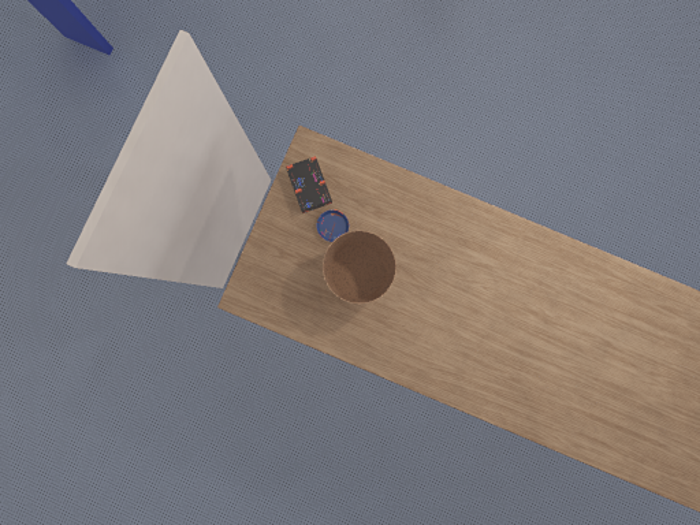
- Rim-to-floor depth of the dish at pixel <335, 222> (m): 0.01 metres
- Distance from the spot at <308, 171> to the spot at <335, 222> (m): 0.14 metres
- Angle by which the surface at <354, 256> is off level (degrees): 0°
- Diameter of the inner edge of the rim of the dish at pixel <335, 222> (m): 0.08 metres
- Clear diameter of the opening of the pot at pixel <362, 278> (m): 0.16 metres
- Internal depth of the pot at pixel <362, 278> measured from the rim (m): 0.12 metres
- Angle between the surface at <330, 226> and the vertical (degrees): 90°
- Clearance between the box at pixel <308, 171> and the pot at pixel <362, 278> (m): 0.11 metres
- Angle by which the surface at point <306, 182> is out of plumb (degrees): 90°
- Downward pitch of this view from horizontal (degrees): 84°
